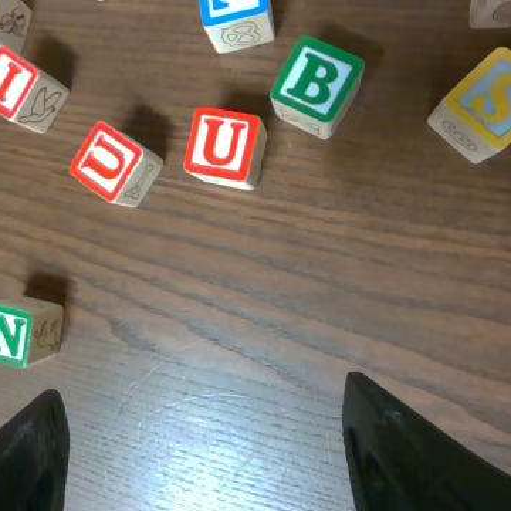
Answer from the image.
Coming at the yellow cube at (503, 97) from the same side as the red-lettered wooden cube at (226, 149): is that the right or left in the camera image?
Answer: left
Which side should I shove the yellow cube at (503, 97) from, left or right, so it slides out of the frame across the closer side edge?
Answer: left
